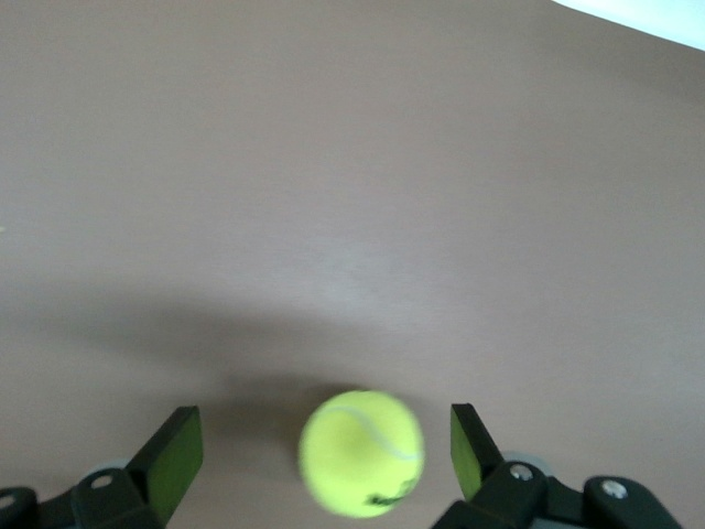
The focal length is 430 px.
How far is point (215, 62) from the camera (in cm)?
29.2
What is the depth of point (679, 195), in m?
0.324
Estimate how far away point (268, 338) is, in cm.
27.4
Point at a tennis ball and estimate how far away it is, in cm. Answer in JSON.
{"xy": [360, 446], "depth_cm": 22.2}
